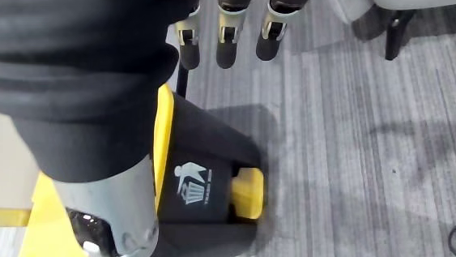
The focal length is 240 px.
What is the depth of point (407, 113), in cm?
53.6
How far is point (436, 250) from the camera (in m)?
0.436
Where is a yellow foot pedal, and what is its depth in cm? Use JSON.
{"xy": [248, 184], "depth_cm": 65.9}
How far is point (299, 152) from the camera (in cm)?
64.9
